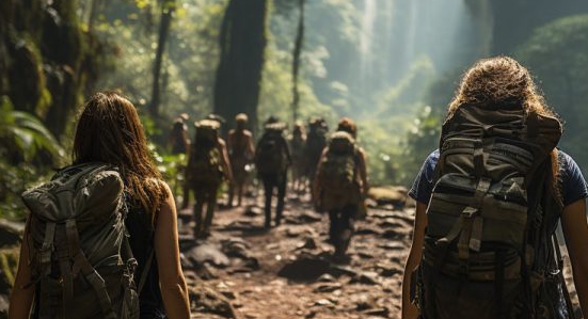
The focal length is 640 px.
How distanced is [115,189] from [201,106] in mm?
32737

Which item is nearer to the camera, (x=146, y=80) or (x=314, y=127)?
(x=314, y=127)

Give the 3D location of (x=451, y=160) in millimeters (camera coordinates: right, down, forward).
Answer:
(559, 4, 2227)

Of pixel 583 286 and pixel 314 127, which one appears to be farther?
pixel 314 127

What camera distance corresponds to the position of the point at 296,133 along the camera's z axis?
17.5m

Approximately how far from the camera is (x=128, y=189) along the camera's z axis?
2.54 metres

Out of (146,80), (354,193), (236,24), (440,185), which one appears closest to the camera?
(440,185)

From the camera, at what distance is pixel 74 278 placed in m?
2.27

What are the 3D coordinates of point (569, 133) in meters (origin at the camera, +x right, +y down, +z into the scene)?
(15.78, -1.46, 35.70)

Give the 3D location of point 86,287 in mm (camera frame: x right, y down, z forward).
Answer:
(-725, 448, 2288)

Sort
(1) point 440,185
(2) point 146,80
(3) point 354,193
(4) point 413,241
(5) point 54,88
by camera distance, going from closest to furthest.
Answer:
(1) point 440,185 → (4) point 413,241 → (3) point 354,193 → (5) point 54,88 → (2) point 146,80

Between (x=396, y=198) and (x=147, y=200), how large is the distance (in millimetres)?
14252

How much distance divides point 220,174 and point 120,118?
7.98 meters

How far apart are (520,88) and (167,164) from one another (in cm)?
1163

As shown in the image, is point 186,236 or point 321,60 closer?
point 186,236

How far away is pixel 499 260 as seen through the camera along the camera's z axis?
209cm

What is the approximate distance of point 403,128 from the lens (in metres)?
58.6

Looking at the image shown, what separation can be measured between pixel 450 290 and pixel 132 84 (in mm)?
29936

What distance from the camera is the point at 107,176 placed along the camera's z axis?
7.75 ft

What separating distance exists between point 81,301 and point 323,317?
5.17 m

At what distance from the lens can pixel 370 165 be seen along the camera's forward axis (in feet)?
98.5

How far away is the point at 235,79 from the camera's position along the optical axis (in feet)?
77.4

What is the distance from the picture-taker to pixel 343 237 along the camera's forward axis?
1011 cm
